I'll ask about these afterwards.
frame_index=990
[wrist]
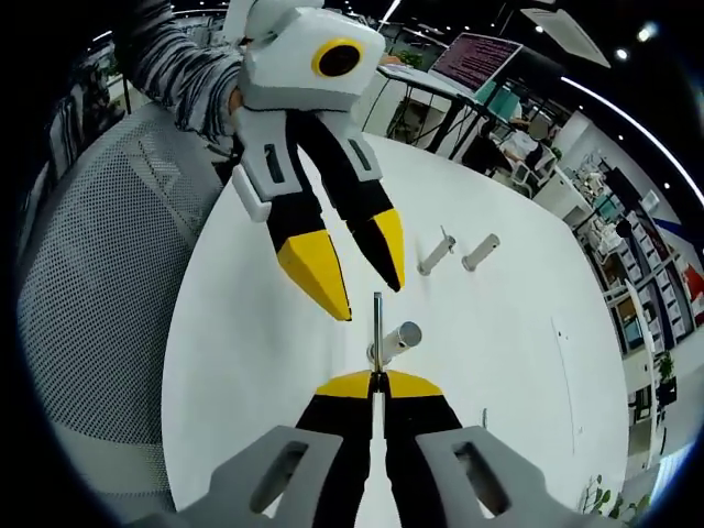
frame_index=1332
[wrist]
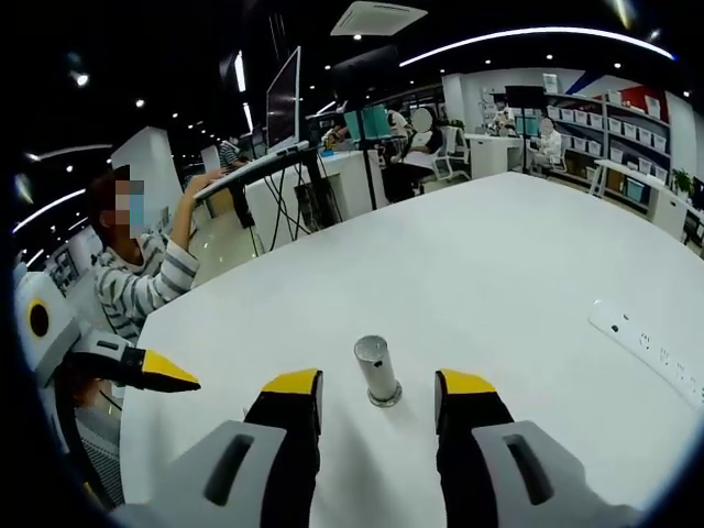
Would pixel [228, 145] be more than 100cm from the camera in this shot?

Yes

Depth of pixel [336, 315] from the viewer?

Roughly 24.6cm.

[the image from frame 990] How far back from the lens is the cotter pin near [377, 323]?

The depth is 13.0cm.

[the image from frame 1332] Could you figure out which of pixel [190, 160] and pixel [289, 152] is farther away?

Pixel [190, 160] is further away.

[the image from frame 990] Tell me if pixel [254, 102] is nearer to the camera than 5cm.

No

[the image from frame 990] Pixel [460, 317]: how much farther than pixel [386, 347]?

Close to 8.8cm.

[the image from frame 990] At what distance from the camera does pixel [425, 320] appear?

The depth is 24.9cm.

